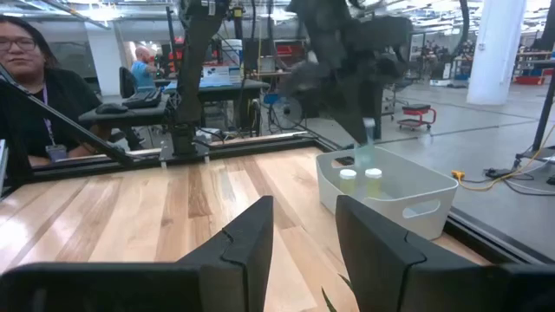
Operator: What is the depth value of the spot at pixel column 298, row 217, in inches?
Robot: around 18.3 in
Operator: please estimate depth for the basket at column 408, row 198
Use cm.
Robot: around 34.6 cm
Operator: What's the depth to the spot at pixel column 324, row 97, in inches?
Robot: around 12.8 in
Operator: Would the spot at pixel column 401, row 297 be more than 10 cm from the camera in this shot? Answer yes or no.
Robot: no
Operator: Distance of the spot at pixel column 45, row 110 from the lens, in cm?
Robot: around 60.5 cm
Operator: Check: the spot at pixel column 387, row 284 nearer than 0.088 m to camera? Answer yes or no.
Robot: yes
